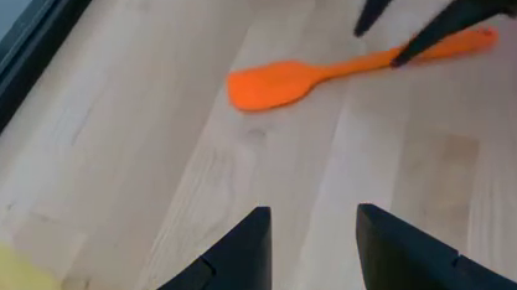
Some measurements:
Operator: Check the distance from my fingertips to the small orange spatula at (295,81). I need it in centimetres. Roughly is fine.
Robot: 21 cm.
